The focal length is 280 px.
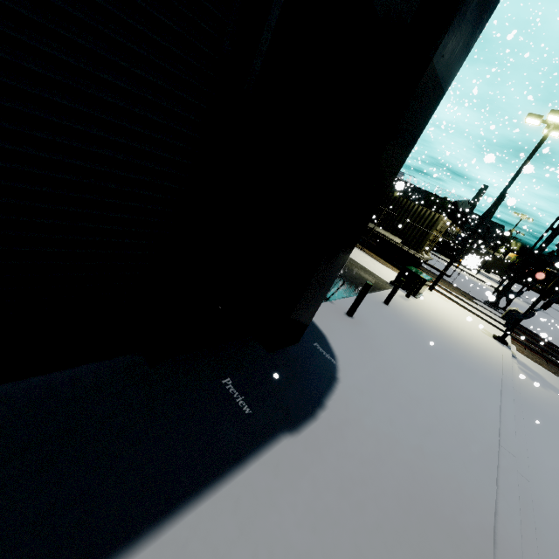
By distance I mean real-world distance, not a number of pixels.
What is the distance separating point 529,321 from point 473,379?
24888mm

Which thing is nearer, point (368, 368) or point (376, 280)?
point (368, 368)

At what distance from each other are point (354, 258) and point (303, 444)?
45.0 ft

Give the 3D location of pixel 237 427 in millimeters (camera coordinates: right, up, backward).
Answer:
(-552, -1929, -3643)

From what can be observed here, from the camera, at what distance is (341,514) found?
3.25 meters

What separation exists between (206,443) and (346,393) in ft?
9.28

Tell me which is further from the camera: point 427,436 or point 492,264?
point 492,264

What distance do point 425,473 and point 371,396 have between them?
1.42 metres

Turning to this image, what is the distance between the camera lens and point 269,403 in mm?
4207

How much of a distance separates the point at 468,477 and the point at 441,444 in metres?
0.57

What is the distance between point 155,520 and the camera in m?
2.51

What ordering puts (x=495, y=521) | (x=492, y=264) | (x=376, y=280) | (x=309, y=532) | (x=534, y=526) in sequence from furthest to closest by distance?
(x=492, y=264) → (x=376, y=280) → (x=534, y=526) → (x=495, y=521) → (x=309, y=532)

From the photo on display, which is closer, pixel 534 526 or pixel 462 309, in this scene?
pixel 534 526

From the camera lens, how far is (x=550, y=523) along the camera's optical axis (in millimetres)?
4965

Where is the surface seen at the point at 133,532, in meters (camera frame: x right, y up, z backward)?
(-1.25, -2.15, -2.38)

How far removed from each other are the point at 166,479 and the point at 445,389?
675cm

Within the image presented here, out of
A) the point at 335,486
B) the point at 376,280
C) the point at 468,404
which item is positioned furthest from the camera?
the point at 376,280

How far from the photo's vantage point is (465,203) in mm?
52531

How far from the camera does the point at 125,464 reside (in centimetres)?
278

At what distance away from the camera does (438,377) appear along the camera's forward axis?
7398mm

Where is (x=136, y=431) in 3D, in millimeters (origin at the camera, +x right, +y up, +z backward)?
(-1573, -1679, -3078)

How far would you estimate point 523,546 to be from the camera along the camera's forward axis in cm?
420

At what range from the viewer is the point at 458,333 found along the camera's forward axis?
11.8m
